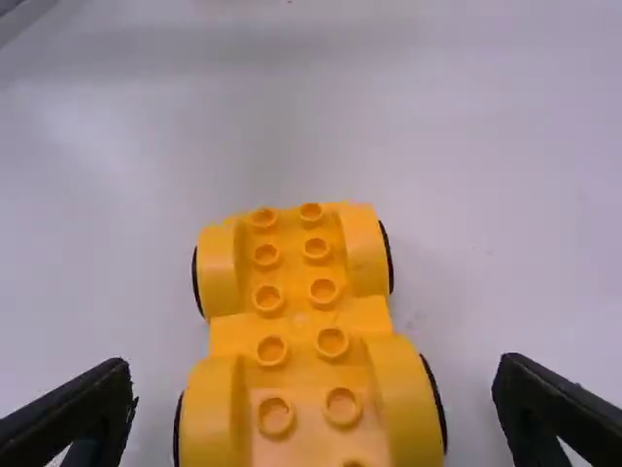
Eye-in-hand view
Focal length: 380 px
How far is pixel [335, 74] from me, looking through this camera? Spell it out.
two hundred forty-nine millimetres

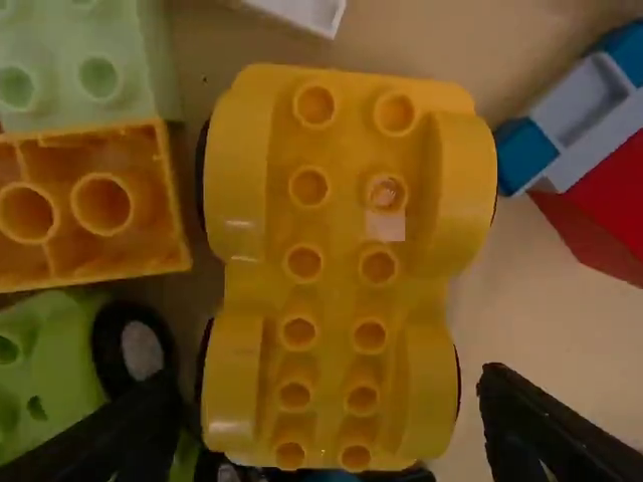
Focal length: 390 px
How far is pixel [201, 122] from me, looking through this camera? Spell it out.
ninety-nine millimetres

